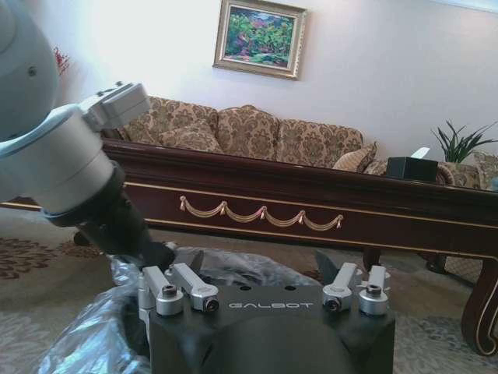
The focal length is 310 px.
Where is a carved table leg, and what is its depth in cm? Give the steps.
Pixel: (479, 315)
Edge pixels: (479, 276), (479, 354)
Apparent size = 354 − 276 = 78 px
Real size ≈ 23.7 cm
Distance = focal length × real size ÷ apparent size = 310 × 23.7 ÷ 78 = 94.2 cm
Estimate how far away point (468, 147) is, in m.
2.73
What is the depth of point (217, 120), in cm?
259.9
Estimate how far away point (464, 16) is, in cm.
298.6
